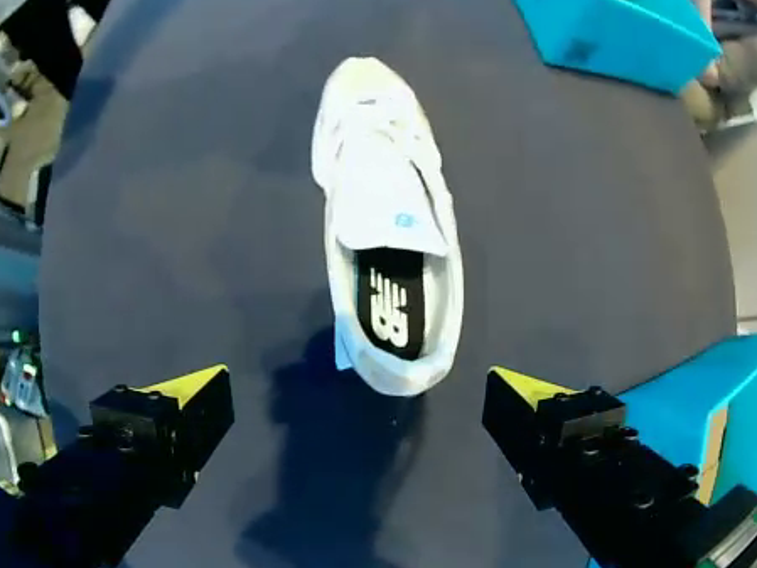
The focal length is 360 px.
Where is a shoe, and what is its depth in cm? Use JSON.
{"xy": [393, 258], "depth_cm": 27.9}
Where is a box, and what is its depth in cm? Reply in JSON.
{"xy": [622, 19], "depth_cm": 26.0}
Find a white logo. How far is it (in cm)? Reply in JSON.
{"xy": [390, 297], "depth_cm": 27.3}
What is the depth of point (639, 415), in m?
0.242
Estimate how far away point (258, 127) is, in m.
0.338
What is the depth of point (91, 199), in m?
0.318
